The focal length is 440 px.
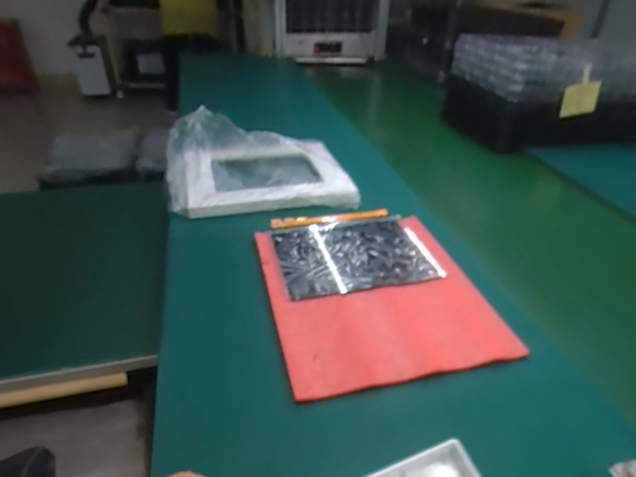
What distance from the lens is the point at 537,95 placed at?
47.44 inches

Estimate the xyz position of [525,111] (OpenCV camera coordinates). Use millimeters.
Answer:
(588, -360, 1244)

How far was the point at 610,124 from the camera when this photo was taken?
4.236 ft

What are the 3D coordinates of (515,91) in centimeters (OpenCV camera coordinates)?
(54.6, -40.3, 121.4)

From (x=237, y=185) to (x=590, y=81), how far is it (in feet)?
3.280

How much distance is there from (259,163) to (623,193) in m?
1.058

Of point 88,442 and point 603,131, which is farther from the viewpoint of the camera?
point 603,131

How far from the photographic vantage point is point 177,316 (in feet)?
3.130

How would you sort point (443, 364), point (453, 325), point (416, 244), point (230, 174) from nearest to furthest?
point (443, 364)
point (453, 325)
point (416, 244)
point (230, 174)

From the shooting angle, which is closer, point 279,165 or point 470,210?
point 279,165

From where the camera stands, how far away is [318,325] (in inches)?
21.81

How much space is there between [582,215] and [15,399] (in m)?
1.443

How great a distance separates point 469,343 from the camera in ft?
1.712

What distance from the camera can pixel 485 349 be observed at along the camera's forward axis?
1.690 ft

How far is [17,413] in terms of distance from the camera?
2.702ft

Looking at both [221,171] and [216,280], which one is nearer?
[216,280]

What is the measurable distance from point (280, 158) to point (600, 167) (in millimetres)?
951

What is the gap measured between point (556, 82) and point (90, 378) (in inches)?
50.61

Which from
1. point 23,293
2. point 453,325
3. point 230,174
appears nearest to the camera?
point 453,325

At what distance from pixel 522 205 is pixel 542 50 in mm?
533

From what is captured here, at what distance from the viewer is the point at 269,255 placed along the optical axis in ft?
2.314

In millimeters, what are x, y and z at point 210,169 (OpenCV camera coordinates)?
(-269, -172, 1111)

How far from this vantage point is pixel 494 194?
140.3 cm
